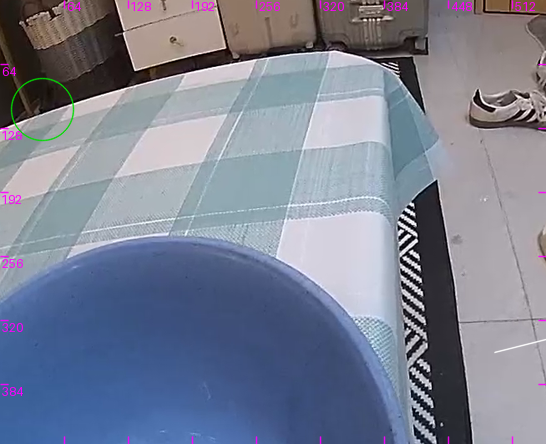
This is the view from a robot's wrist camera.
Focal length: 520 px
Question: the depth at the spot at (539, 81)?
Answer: 1.4 m.

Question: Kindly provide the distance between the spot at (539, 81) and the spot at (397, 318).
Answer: 1.5 m.

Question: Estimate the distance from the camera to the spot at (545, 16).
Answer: 2.0 m.

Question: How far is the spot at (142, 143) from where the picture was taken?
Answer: 0.5 m.

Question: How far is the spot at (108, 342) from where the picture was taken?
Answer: 0.2 m.

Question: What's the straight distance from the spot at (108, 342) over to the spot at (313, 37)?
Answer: 1.7 m.

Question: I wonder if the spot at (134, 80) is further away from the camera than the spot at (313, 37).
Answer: Yes.

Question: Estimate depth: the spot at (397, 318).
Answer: 0.3 m.

